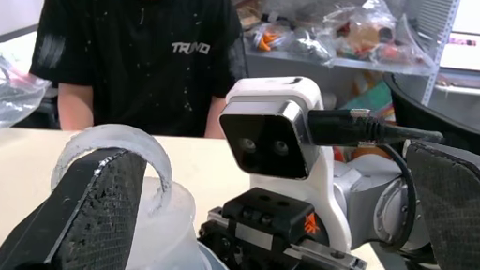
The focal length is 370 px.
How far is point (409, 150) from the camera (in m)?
0.101
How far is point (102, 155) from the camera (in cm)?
7.8
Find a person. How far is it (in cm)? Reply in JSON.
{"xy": [144, 15], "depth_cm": 82.5}
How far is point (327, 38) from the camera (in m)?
1.530
